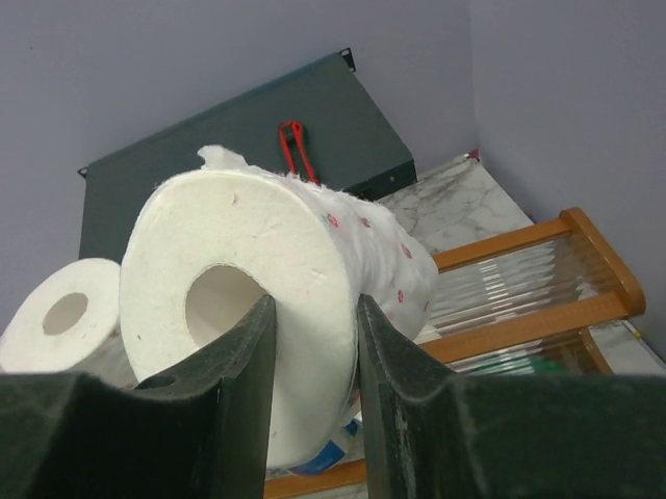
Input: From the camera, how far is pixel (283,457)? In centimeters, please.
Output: about 14.1cm
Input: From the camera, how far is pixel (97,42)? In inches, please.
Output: about 22.0in
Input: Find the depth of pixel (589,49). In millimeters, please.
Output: about 470mm
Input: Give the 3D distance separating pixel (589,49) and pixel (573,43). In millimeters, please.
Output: about 26mm
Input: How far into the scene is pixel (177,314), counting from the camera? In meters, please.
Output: about 0.156m
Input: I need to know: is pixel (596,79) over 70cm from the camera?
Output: no
